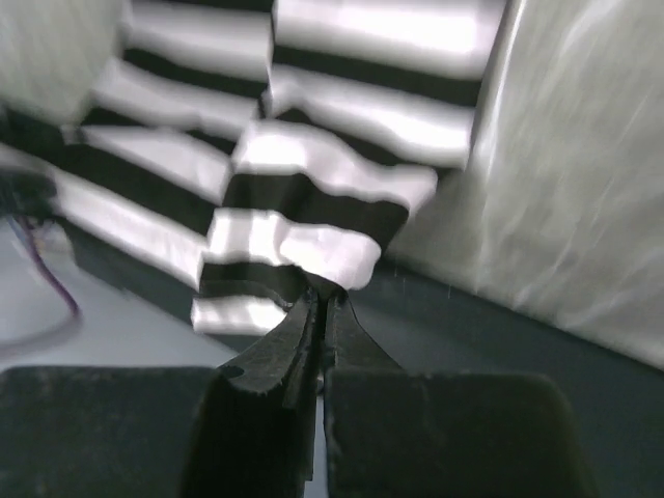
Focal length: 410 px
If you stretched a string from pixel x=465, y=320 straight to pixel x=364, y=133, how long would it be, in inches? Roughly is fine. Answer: Best guess: 4 in.
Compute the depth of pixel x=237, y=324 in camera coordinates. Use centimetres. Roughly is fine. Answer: Approximately 17 cm.
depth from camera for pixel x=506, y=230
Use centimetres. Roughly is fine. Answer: Roughly 18 cm.
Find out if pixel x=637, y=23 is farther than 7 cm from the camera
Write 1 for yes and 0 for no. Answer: 1
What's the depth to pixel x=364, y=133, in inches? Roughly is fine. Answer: Roughly 7 in.
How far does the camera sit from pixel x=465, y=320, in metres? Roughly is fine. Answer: Close to 0.20 m.
